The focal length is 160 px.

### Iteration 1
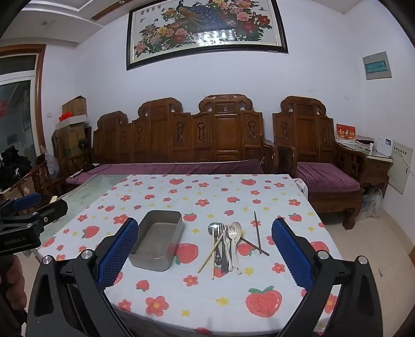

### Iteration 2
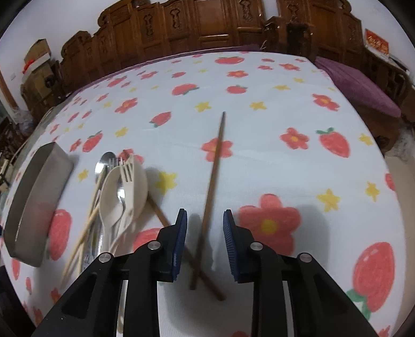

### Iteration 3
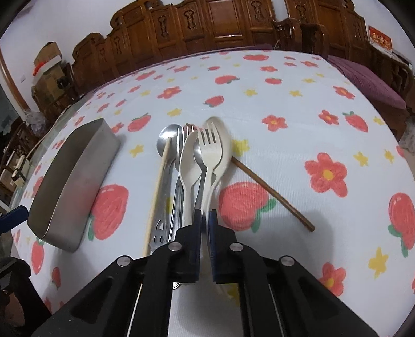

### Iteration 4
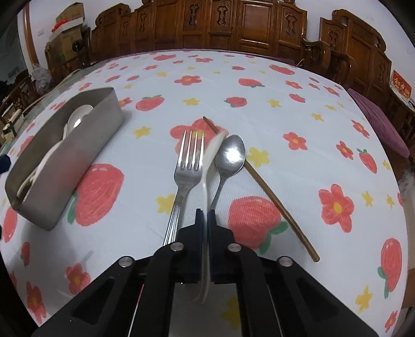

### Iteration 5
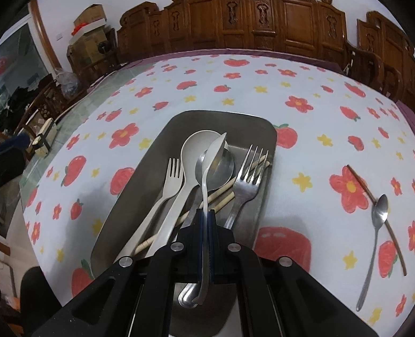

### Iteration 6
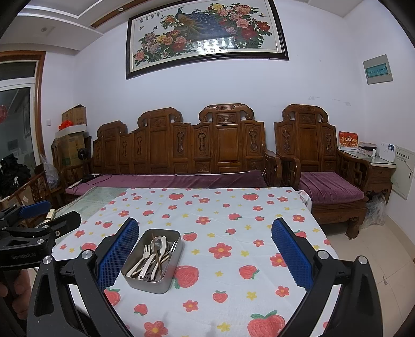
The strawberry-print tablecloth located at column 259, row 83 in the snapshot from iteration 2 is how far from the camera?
approximately 0.27 metres

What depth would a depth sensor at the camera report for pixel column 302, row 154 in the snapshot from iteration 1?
approximately 1.43 metres

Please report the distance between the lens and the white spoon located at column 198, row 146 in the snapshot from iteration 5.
approximately 0.19 metres

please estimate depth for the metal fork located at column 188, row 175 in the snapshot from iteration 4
approximately 0.16 metres

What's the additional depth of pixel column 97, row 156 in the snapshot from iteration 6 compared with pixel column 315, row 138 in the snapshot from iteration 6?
approximately 0.48 metres

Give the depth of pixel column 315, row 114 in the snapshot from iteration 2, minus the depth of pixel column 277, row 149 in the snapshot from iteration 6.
-1.26 metres

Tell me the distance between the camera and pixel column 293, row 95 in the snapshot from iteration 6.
approximately 1.36 metres

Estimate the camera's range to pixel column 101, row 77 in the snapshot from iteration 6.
approximately 1.64 metres

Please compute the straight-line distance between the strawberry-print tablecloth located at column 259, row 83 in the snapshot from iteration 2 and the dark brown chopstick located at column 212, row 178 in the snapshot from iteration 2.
approximately 0.22 metres

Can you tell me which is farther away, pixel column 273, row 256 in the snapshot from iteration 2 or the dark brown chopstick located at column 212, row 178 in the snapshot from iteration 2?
the dark brown chopstick located at column 212, row 178 in the snapshot from iteration 2

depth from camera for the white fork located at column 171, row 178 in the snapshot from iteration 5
approximately 0.19 metres

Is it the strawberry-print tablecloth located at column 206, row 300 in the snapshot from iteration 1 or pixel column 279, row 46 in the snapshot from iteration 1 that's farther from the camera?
pixel column 279, row 46 in the snapshot from iteration 1

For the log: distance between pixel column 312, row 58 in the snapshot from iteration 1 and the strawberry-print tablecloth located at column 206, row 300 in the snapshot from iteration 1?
approximately 2.07 metres

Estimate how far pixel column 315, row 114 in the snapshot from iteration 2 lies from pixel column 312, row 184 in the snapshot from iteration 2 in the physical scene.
approximately 0.13 metres

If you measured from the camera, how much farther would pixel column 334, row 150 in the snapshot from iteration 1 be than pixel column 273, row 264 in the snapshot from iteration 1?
approximately 0.96 metres

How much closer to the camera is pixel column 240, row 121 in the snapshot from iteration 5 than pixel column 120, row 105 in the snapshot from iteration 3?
0.19 metres

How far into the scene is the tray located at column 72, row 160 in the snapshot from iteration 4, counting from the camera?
approximately 0.14 metres

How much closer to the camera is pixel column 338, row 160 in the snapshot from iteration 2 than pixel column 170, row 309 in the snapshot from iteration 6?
0.12 metres

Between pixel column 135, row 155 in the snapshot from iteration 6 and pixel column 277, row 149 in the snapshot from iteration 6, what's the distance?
approximately 1.48 metres

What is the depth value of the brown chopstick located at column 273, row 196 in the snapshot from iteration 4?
approximately 0.14 metres

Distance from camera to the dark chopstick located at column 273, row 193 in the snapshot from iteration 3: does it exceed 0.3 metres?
no

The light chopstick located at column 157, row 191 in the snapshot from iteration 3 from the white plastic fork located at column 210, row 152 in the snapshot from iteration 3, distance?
approximately 0.07 metres

